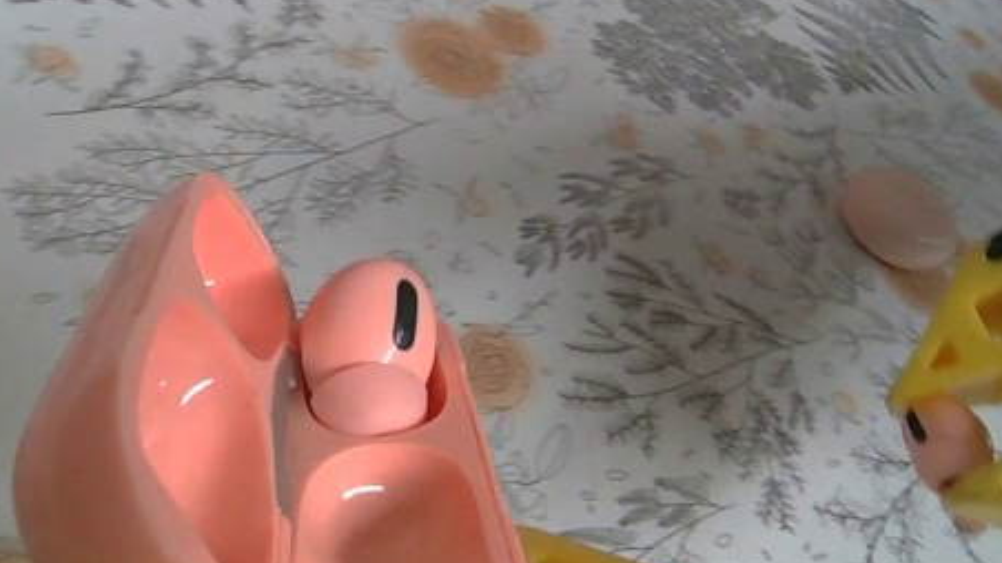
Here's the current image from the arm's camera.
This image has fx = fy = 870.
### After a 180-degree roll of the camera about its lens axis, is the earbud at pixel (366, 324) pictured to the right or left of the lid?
left

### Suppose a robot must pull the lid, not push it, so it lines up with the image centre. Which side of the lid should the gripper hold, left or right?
right

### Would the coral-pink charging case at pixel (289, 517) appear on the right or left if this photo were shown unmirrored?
left

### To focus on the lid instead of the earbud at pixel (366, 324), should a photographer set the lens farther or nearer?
nearer

